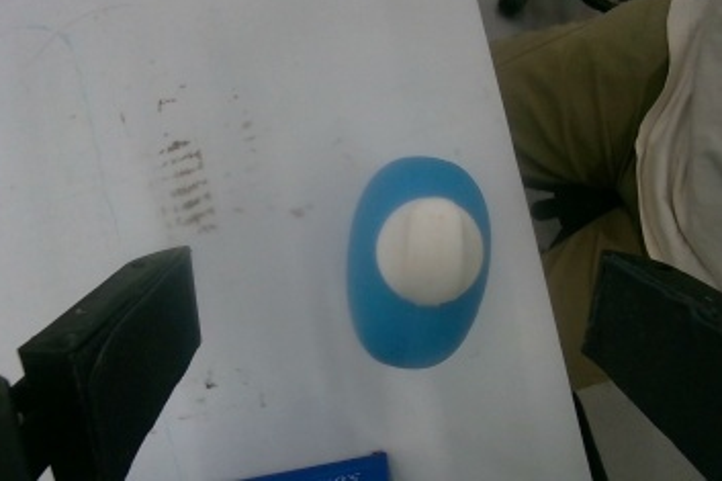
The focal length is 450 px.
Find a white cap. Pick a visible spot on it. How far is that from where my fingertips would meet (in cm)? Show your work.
Where the fingertips would meet: pixel (384, 265), depth ≈ 11.4 cm
White cap: pixel (430, 248), depth ≈ 12.9 cm
Forward = object depth - fingertip depth = 12.9 - 11.4 = 1.5 cm
Right of the fingertips ≈ 1.5 cm
Down from the fingertips ≈ -0.4 cm
Straight-line distance = √(forward² + right² + down²) = √(1.5² + 1.5² + (-0.4)²) = 2.2 cm
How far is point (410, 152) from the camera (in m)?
0.324
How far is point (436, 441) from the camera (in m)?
0.324
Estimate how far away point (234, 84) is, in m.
0.330
